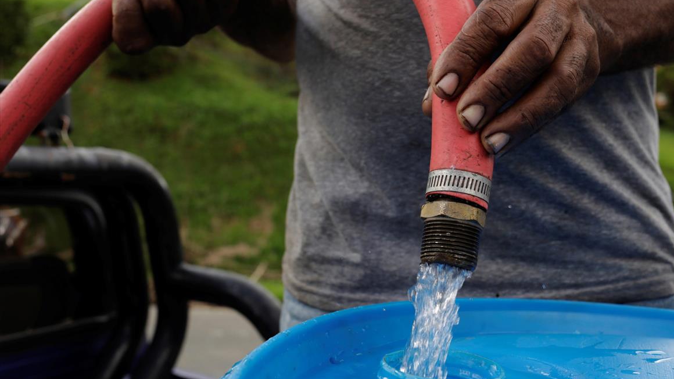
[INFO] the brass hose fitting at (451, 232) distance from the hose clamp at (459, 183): 3 centimetres
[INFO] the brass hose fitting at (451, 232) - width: 4 centimetres
